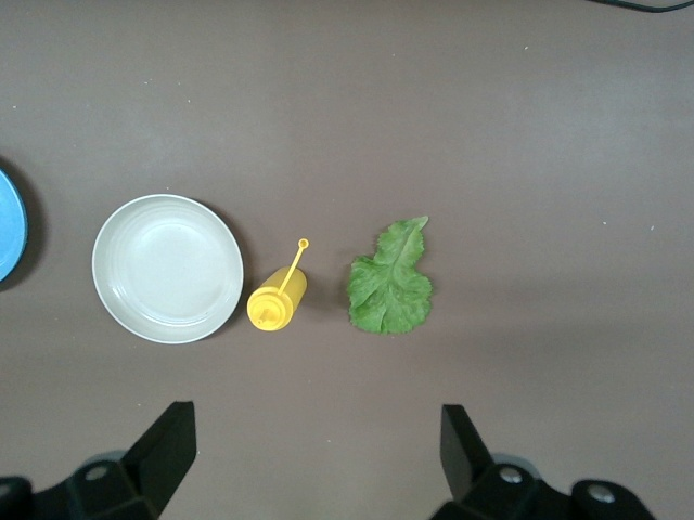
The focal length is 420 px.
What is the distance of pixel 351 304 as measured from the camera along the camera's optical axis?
0.556m

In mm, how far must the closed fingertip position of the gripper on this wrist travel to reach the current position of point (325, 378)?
441

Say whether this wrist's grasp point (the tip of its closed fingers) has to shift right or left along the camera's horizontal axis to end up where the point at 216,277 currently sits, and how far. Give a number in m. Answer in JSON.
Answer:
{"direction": "left", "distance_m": 0.168}

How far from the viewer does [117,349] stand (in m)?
0.588

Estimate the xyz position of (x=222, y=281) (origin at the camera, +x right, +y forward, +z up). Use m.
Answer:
(-0.170, 0.563, -0.026)

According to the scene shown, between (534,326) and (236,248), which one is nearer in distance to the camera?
(236,248)

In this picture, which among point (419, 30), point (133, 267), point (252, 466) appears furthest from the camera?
point (252, 466)

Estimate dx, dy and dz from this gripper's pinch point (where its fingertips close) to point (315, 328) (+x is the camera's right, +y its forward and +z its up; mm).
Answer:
(-37, 417, -33)

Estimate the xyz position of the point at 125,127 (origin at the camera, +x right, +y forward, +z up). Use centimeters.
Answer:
(-29.1, 54.1, 17.5)

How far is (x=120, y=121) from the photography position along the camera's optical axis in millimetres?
540

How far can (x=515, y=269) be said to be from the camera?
564 millimetres

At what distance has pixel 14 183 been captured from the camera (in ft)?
1.817

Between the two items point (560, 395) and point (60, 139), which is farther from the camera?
point (560, 395)

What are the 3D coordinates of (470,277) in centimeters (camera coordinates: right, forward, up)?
(16.3, 56.7, -2.2)

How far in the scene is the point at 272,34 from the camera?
20.52 inches

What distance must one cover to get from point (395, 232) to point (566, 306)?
259mm

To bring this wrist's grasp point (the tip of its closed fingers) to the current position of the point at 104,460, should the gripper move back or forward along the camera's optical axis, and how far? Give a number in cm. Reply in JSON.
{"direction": "back", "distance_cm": 5.4}

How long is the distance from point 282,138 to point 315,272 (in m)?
0.181

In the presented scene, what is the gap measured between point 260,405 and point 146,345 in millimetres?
182

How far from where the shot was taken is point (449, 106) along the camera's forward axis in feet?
1.748

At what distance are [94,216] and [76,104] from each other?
144 millimetres

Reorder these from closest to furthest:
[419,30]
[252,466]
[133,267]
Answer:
[419,30] < [133,267] < [252,466]

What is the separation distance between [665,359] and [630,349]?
0.052 m

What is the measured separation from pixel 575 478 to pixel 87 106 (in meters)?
0.852

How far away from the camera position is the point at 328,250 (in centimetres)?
56.3

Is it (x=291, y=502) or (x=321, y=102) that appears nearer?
(x=321, y=102)

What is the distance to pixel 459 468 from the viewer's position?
0.404ft
